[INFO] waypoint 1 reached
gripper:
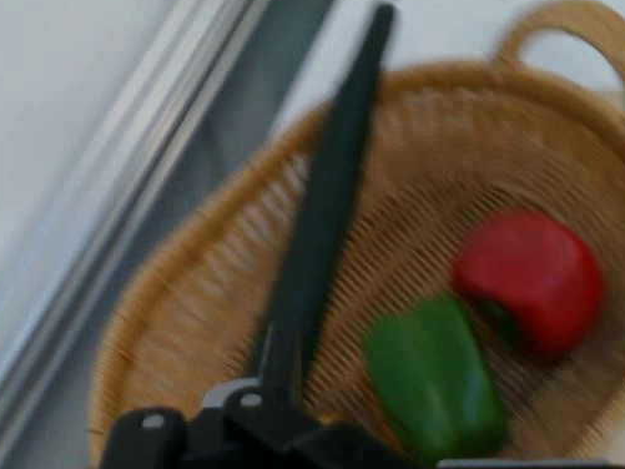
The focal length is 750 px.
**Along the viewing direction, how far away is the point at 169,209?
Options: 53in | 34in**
34in

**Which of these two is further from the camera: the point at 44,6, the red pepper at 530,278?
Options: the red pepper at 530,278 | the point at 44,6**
the point at 44,6

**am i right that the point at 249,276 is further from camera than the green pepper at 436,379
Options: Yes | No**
Yes

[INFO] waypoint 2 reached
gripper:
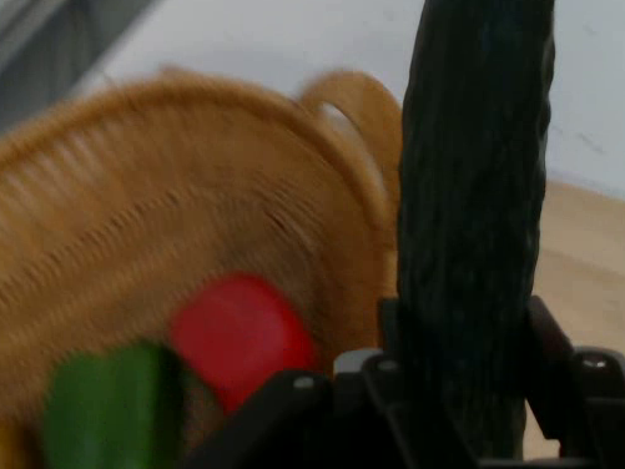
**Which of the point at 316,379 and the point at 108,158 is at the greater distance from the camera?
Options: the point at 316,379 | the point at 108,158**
the point at 108,158

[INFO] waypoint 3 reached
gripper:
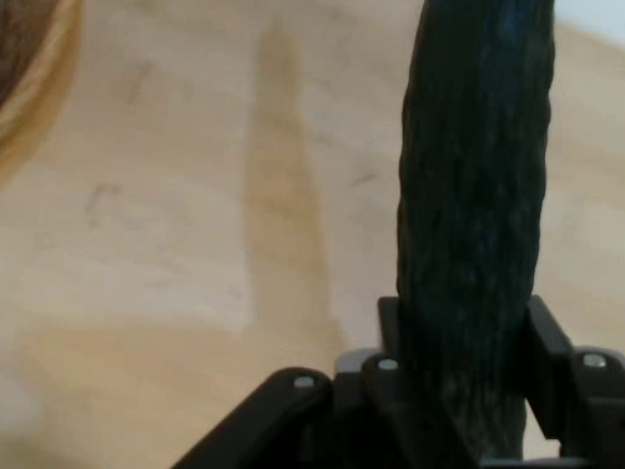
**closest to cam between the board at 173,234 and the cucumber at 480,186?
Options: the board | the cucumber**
the cucumber

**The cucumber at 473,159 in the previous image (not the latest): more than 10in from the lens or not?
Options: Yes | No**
No

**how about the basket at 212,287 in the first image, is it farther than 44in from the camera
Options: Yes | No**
No

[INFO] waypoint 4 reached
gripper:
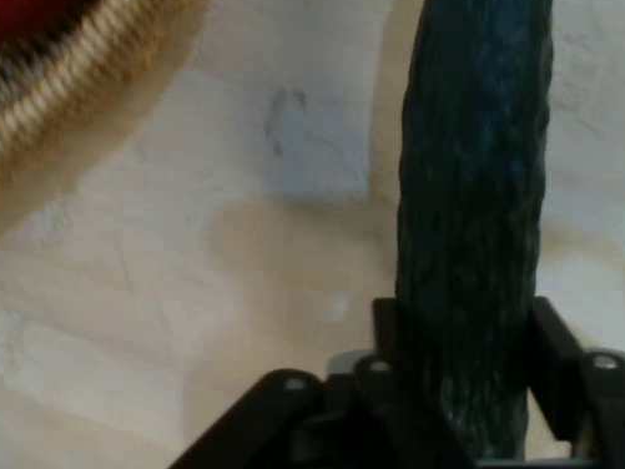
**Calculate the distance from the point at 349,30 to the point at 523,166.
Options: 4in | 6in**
4in

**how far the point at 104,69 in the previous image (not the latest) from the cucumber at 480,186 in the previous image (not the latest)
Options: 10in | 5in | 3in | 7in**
10in

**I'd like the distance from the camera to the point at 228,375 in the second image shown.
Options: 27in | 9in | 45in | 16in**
16in

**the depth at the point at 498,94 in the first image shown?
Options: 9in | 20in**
20in

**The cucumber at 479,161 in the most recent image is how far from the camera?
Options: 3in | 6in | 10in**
6in

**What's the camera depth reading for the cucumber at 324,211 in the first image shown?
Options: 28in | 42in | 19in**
19in

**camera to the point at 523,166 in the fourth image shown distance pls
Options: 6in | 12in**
6in

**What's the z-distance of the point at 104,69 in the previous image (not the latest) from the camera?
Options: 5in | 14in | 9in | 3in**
14in

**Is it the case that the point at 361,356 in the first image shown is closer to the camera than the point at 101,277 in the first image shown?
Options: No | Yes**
Yes

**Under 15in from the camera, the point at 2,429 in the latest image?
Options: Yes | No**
Yes

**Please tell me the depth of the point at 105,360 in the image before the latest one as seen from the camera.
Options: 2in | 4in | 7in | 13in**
13in

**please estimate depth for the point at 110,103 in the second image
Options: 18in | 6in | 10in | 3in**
18in

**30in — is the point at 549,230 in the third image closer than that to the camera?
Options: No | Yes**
Yes

